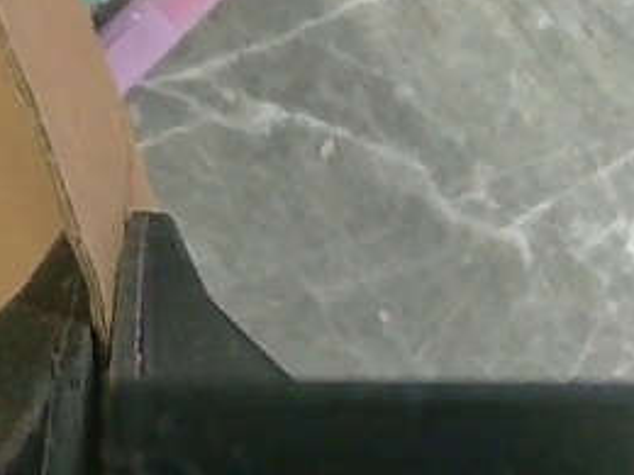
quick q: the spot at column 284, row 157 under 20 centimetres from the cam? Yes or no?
No
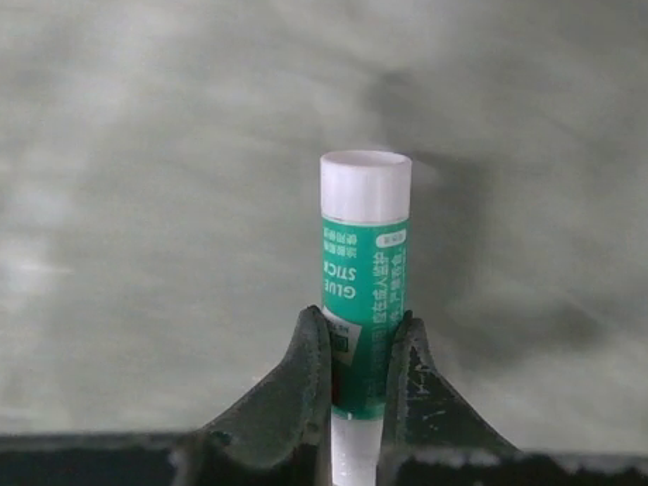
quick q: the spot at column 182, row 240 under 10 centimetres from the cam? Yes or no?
No
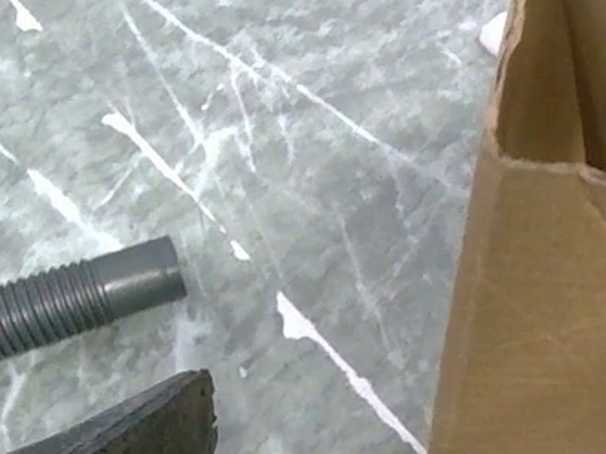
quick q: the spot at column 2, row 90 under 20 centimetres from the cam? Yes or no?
No
